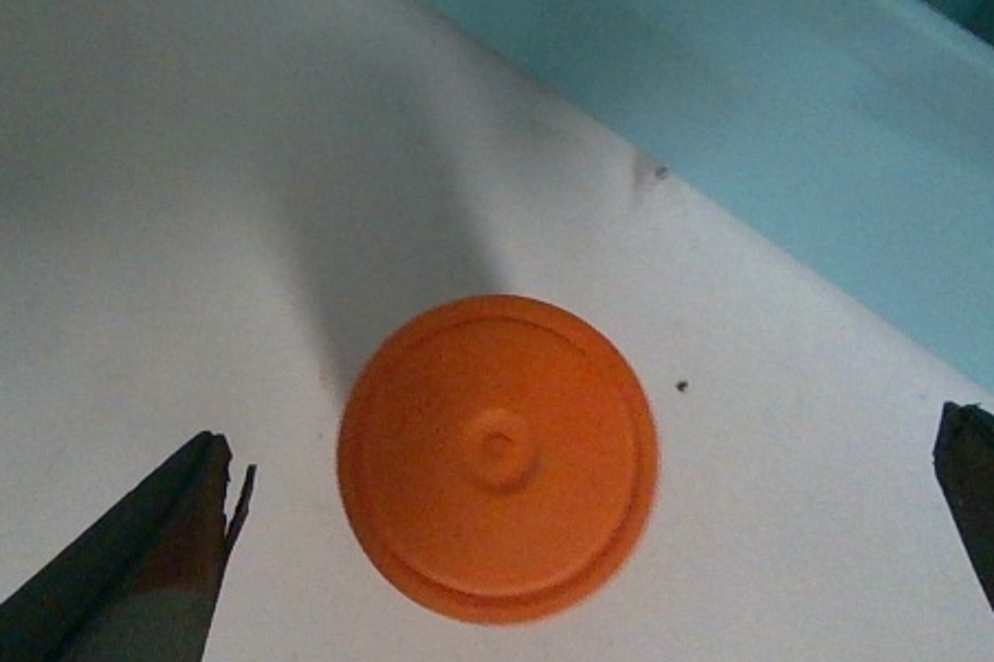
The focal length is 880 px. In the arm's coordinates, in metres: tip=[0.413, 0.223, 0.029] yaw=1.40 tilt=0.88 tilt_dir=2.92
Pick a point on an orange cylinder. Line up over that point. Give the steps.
Orange cylinder: at (498, 456)
Spot straight below the gripper: (520, 464)
Error right in the picture ≈ -0.003 m
Error up in the picture ≈ 0.001 m
Picture right, in the arm's axes = (cos(yaw), sin(yaw)) = (cos(1.40), sin(1.40)) = (0.170, 0.985)
Picture up, in the arm's axes = (-sin(yaw), cos(yaw)) = (-0.985, 0.170)
Move = error right × picture right + error up × picture up = -0.003 × (0.170, 0.985) + 0.001 × (-0.985, 0.170) = (-0.001, -0.003) m
New position = tip + move = (0.413, 0.223) + (-0.001, -0.003) = (0.412, 0.220) m
Distance to move = √((-0.001)² + (-0.003)²) = 0.003 m
Already lined up (within 0.02 m)? 0.003 < 0.02, so yes
